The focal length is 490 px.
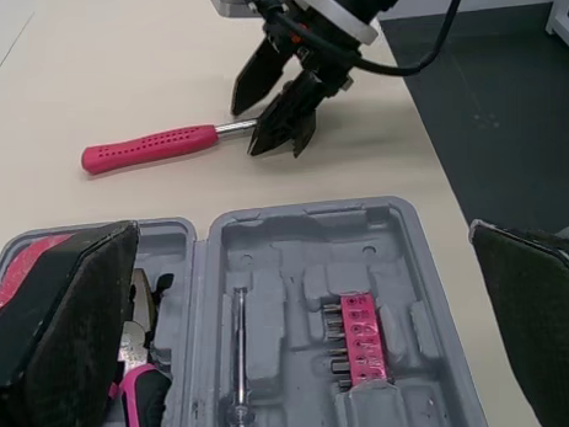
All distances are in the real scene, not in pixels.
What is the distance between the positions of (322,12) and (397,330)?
0.182 metres

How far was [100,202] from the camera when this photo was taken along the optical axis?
0.336 meters

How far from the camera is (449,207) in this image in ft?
0.976

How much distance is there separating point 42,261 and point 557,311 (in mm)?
79

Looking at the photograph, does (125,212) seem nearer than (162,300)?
No

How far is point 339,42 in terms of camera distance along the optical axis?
296 mm

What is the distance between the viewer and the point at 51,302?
64mm

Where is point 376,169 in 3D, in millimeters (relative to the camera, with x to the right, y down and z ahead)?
(62, -30, 327)

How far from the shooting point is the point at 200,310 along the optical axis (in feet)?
0.827

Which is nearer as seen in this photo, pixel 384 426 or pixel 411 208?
pixel 384 426

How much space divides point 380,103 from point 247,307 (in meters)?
0.199

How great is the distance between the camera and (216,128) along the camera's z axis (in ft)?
1.183

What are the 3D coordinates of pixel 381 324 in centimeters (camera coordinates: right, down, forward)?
(4.7, 5.4, 23.9)

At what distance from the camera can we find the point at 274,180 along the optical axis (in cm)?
33.0

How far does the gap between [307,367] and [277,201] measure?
0.380ft

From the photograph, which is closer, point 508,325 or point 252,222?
point 508,325

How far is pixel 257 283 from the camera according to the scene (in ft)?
0.865
